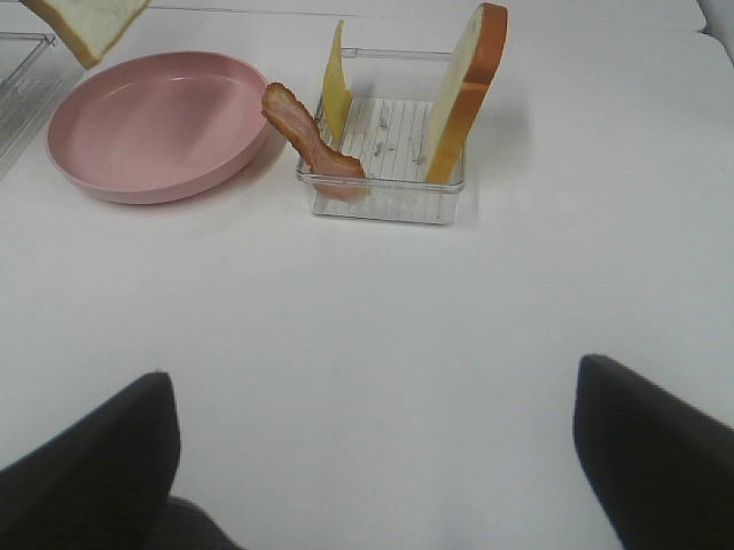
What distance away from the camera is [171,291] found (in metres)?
0.43

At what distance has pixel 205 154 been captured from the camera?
0.53m

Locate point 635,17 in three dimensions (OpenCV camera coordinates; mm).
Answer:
(310, -273, 667)

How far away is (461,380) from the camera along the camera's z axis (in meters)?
0.38

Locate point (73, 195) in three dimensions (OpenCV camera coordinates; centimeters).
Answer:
(-25.5, -5.1, 50.5)

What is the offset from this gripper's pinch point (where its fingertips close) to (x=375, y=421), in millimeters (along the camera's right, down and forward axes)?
(5, 75, 244)

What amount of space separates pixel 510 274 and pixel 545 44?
33.2 cm

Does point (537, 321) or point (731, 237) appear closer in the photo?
point (537, 321)

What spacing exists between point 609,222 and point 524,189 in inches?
2.88

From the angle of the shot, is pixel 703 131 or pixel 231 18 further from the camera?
pixel 231 18

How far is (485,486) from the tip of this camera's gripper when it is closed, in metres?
0.25

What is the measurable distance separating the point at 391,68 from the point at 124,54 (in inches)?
12.17

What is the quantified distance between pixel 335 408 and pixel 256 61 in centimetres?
42.0

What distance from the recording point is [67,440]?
0.09 meters

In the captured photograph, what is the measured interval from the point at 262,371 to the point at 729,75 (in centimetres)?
55.5

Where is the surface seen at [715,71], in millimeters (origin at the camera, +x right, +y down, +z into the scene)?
(359, -189, 597)

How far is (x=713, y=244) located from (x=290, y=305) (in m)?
0.33

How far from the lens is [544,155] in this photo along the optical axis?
20.60 inches

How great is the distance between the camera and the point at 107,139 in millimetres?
546

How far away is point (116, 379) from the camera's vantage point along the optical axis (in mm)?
389

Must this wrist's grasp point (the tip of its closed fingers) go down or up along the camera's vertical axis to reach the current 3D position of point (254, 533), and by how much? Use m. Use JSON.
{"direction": "down", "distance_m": 0.125}

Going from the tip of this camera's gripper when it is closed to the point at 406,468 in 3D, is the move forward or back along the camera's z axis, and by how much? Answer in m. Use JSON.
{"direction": "forward", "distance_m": 0.224}

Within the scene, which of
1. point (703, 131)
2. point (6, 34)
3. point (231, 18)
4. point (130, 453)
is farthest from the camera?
point (231, 18)

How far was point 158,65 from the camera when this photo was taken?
0.60 m

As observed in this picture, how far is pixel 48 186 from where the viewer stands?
513mm

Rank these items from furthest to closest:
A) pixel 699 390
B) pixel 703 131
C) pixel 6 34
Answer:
pixel 6 34 > pixel 703 131 > pixel 699 390
